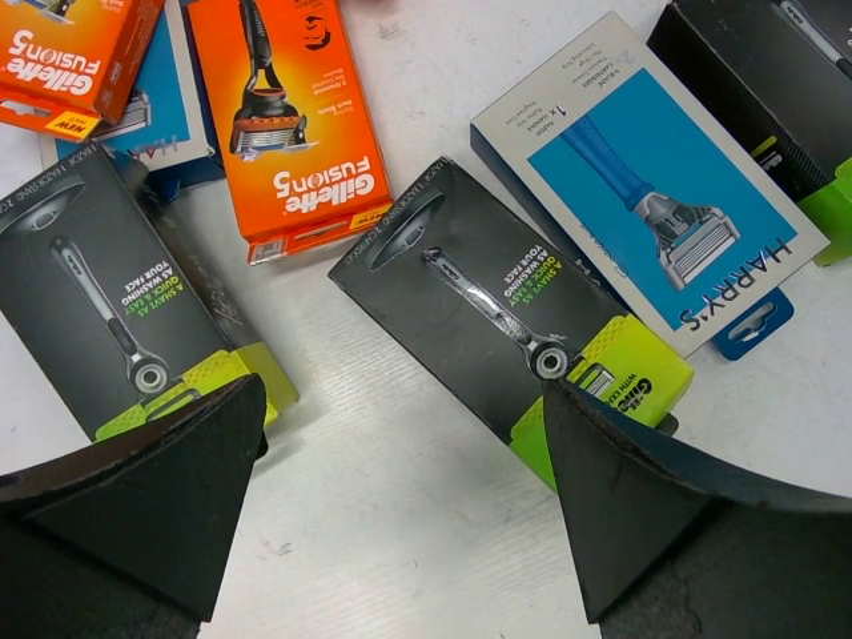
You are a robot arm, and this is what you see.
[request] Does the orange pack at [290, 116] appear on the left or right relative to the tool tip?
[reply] left
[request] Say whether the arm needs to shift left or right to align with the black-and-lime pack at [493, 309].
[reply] right
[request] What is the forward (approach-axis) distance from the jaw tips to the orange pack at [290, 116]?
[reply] 23.8 cm
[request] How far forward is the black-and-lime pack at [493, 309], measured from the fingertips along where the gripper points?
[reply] 10.6 cm
